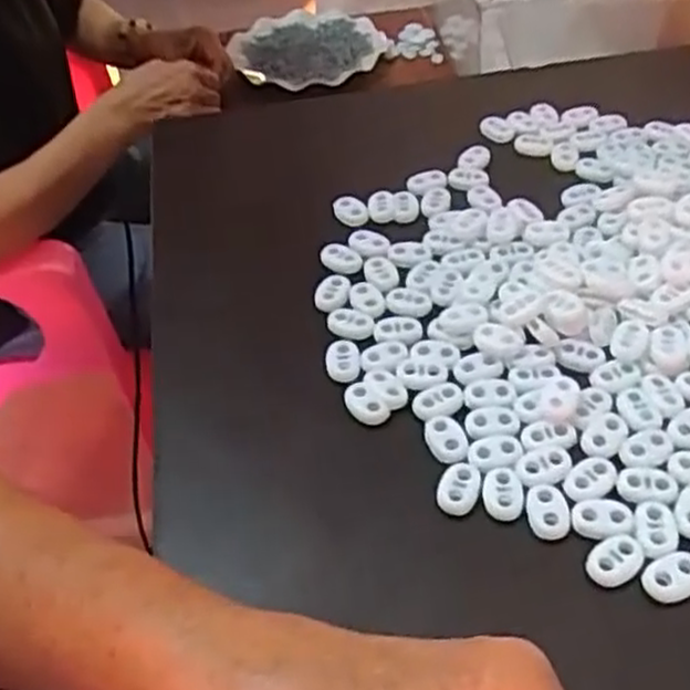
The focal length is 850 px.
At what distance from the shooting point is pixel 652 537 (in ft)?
1.018

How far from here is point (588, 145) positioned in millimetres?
490

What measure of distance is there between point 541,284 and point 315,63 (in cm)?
70.3

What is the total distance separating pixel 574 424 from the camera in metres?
0.347

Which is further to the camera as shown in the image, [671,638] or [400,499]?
[400,499]

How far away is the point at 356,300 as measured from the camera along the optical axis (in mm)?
407

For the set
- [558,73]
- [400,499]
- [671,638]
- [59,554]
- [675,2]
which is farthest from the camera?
[675,2]

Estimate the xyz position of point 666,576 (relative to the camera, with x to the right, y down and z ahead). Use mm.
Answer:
(113, 81, 300)

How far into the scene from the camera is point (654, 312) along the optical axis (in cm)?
38.1

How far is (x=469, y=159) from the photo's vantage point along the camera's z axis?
0.478 meters

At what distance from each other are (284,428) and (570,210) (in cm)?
19.4

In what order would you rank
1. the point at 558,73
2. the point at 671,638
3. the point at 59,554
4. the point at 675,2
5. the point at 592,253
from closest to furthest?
the point at 59,554 → the point at 671,638 → the point at 592,253 → the point at 558,73 → the point at 675,2

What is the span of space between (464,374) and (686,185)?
0.574 ft

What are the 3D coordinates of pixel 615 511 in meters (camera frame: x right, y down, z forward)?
(0.101, 0.062, 0.318)

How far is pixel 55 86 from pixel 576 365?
72.9 cm

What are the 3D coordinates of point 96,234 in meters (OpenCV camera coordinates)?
(-0.289, -0.128, 0.986)

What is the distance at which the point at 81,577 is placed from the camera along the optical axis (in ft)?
0.784

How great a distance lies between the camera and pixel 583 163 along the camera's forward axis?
0.476 metres

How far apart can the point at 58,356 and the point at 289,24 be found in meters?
0.508

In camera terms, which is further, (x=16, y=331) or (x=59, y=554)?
(x=16, y=331)

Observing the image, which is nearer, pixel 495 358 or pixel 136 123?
pixel 495 358

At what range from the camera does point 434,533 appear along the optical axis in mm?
329
